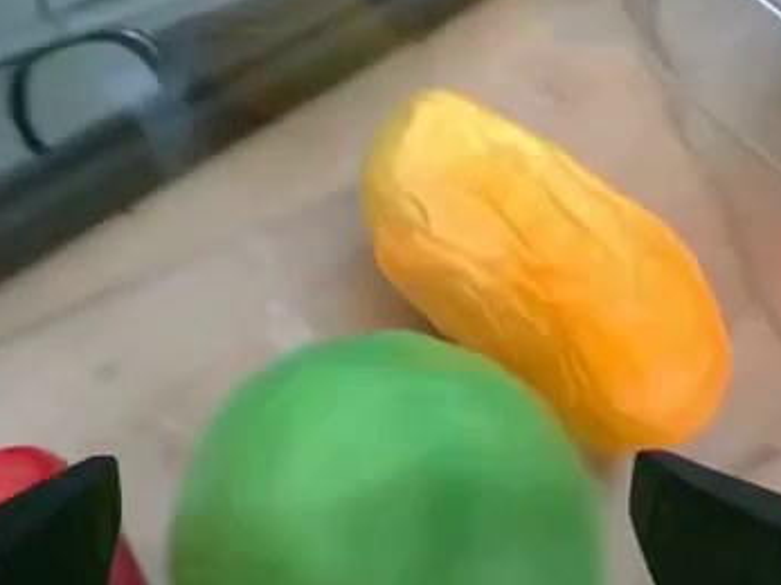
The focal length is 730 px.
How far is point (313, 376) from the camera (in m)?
0.125
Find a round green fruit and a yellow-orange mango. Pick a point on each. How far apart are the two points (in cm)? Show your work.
Round green fruit: at (383, 536), depth: about 11.0 cm
Yellow-orange mango: at (550, 266), depth: about 16.8 cm
Gap in the image plane: about 6.5 cm
Depth gap = 16.8 - 11.0 = 5.8 cm
Straight-line distance = sqrt(gap in the image plane^2 + depth gap^2) = sqrt(6.5^2 + 5.8^2) = 8.7 cm
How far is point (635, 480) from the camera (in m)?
0.107
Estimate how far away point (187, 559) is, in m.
0.120
